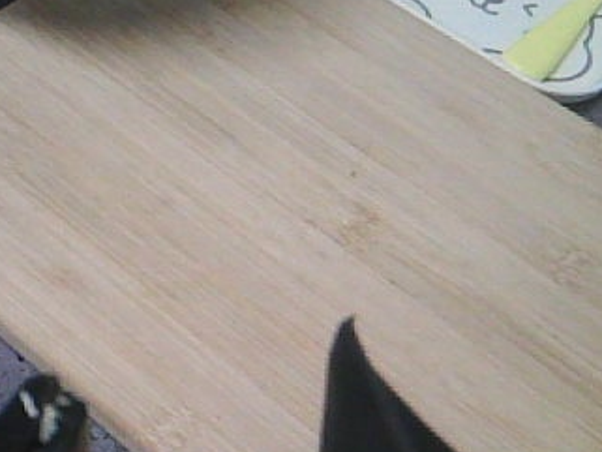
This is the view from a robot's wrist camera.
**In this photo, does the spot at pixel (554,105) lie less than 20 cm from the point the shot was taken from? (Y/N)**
N

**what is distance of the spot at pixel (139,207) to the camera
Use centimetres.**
Around 35.1 cm.

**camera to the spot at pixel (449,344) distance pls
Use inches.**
13.6 in, roughly.

